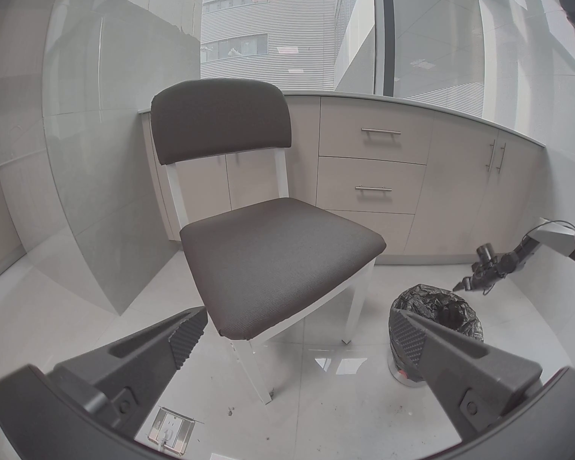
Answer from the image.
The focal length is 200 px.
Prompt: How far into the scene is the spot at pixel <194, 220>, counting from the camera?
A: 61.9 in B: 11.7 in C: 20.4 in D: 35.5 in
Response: D

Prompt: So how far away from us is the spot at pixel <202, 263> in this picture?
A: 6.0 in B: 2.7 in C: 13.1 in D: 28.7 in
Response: C

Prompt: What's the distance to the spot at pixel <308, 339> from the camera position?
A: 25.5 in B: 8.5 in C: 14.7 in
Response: A

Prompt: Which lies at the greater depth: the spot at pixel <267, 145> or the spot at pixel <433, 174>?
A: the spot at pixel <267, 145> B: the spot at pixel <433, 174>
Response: B

